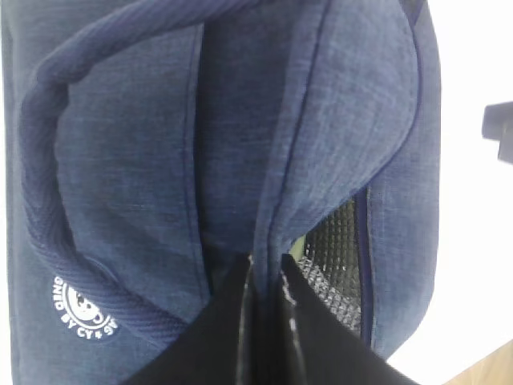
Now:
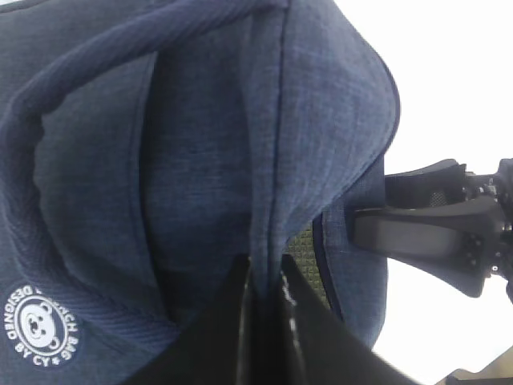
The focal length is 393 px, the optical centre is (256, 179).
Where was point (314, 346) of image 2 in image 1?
on the gripper
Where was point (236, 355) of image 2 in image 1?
on the gripper
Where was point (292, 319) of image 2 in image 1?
on the gripper
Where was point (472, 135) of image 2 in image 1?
out of view
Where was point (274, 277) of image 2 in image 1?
on the gripper
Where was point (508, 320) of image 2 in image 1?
out of view
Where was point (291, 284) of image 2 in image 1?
on the gripper
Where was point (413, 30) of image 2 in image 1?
out of view
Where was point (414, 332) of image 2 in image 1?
[468, 304]
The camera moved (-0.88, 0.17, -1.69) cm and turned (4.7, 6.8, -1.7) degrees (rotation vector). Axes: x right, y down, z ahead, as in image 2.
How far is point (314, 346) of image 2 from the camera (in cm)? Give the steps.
In image 1: it moves with the camera, so can't triangulate
Depth ≈ 7.1 cm
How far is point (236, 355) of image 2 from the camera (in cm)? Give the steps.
In image 1: it moves with the camera, so can't triangulate
Depth ≈ 6.9 cm
